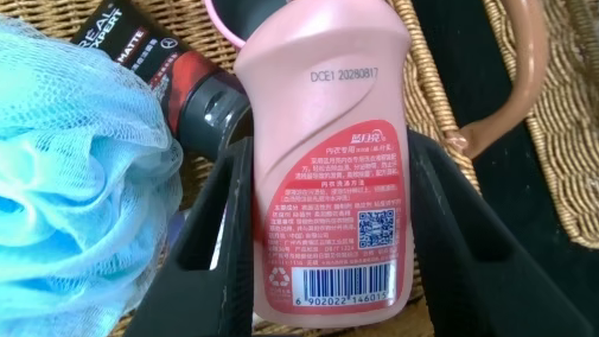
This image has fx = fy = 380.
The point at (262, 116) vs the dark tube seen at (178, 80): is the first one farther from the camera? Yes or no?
No
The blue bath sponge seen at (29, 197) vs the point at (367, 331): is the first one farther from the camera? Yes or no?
No
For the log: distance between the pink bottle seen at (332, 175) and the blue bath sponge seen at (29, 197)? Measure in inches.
3.7 inches
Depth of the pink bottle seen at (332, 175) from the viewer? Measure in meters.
0.097 meters
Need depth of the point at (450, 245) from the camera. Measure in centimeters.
8.1 centimeters
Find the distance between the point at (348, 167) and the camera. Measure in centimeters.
9.7 centimeters
